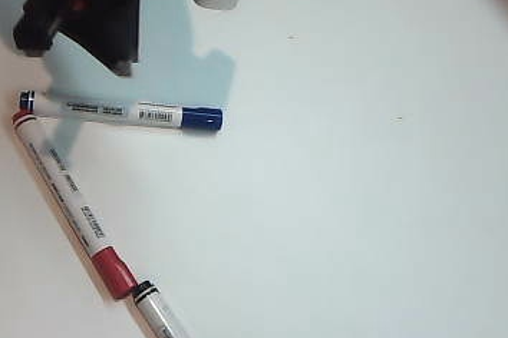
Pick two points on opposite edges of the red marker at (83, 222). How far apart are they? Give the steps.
Actual size: about 14.3 cm
Endpoints: (18, 114), (127, 294)
Size in pixels = sqrt((127 - 18)^2 + (294 - 114)^2) = 210 px
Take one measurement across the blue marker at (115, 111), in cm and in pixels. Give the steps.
Actual size: about 14.4 cm
Endpoints: (18, 102), (221, 121)
Size in pixels = sqrt((221 - 18)^2 + (121 - 102)^2) = 204 px
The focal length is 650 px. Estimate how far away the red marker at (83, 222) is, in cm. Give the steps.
Depth = focal length * actual size / size in pixels = 650 * 14.3 / 210 = 44.3 cm
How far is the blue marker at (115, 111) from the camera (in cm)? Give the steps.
Depth = focal length * actual size / size in pixels = 650 * 14.4 / 204 = 45.9 cm
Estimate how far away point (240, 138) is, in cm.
50.3
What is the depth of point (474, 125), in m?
0.58
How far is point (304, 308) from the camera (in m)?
0.45
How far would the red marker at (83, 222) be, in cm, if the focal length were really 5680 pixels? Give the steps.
Depth = focal length * actual size / size in pixels = 5680 * 14.3 / 210 = 386.8 cm
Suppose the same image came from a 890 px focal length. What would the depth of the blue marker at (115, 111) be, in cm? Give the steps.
Depth = focal length * actual size / size in pixels = 890 * 14.4 / 204 = 62.8 cm
